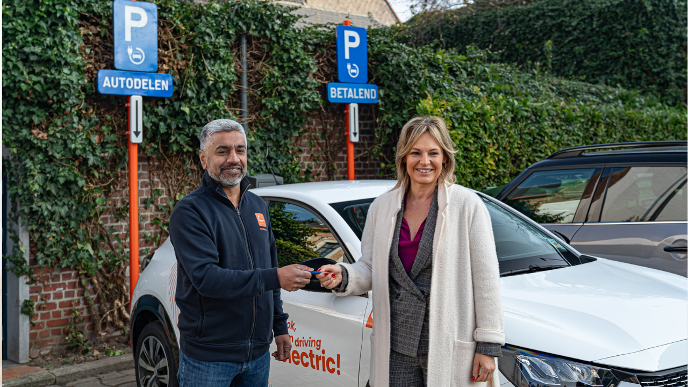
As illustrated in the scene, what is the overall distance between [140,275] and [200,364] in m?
1.98

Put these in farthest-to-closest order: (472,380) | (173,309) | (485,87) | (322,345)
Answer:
(485,87) → (173,309) → (322,345) → (472,380)

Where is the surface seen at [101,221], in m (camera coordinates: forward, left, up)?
(5.52, 2.35, -0.27)

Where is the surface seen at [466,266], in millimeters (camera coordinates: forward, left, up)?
(2137, -459, -275)

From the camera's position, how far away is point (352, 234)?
118 inches

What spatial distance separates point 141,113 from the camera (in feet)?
17.0

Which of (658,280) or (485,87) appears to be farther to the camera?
(485,87)

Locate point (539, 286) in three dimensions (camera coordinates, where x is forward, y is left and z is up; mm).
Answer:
(2766, -952, -453)

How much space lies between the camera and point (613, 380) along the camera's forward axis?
215 cm

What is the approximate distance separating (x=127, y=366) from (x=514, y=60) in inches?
497

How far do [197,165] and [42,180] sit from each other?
5.01 feet

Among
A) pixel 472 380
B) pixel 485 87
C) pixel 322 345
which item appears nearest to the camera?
pixel 472 380

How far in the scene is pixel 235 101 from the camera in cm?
637

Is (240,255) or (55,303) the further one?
(55,303)

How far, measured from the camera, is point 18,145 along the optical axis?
498cm

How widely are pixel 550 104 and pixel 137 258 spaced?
20.7 ft

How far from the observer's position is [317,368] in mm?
2881

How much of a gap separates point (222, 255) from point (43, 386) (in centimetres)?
356

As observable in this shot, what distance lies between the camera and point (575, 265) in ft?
10.6

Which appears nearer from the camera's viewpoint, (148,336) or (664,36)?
(148,336)

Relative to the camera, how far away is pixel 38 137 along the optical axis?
5.03 meters

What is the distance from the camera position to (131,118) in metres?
5.14

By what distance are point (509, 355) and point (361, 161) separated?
5449 millimetres
